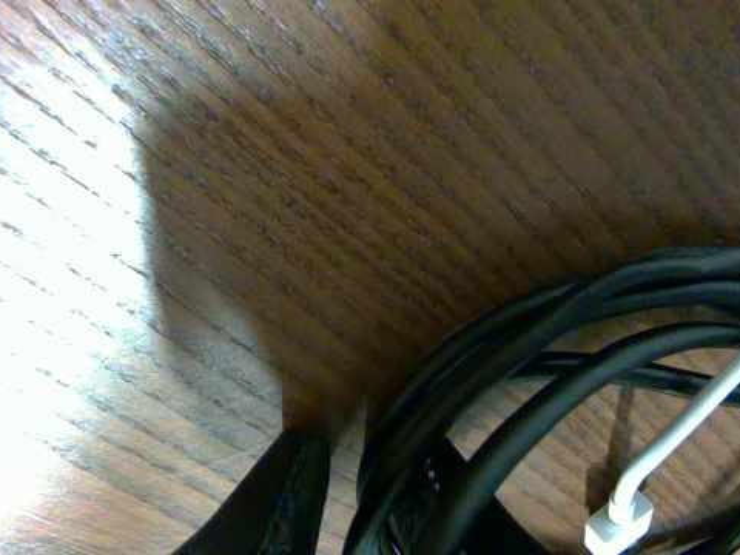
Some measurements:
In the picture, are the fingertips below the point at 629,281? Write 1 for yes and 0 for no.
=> 1
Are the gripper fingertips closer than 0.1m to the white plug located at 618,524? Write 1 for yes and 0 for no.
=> 1
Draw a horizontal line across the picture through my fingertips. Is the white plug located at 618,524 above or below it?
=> below
